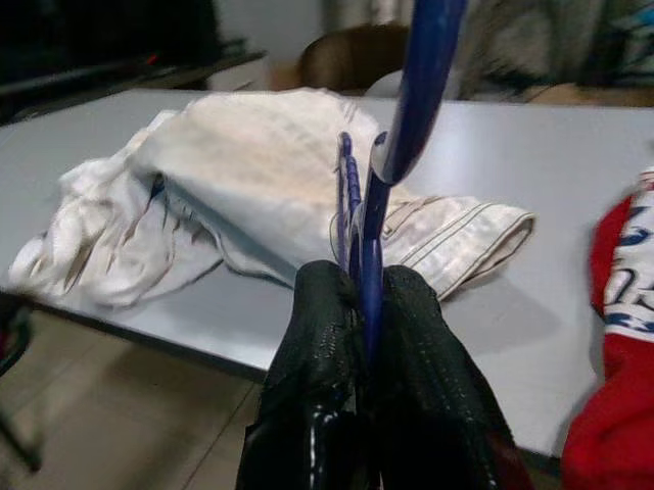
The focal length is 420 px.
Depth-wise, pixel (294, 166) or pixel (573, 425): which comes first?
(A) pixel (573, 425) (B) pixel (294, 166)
A
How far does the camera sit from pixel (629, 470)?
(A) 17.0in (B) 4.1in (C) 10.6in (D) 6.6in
D
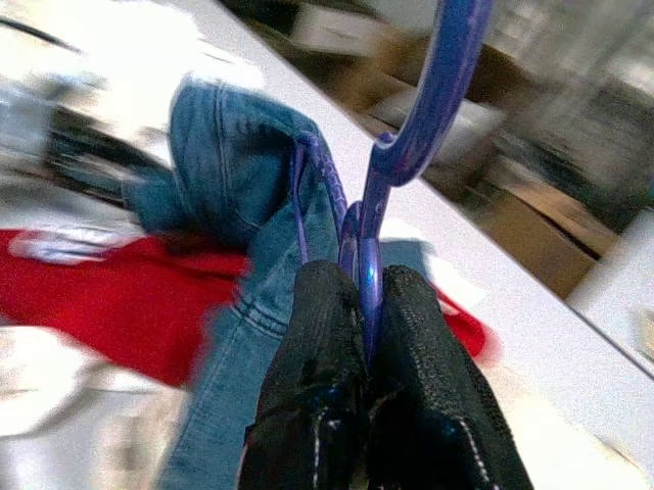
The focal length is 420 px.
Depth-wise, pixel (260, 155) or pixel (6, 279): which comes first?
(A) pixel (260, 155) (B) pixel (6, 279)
A
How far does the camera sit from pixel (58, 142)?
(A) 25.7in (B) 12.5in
B
